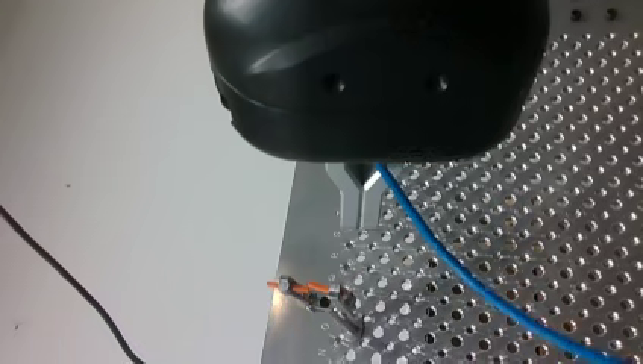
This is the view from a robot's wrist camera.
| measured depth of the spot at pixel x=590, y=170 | 385 millimeters |
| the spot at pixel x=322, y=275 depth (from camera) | 393 millimeters |
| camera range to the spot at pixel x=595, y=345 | 334 millimeters |
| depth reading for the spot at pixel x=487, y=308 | 358 millimeters |
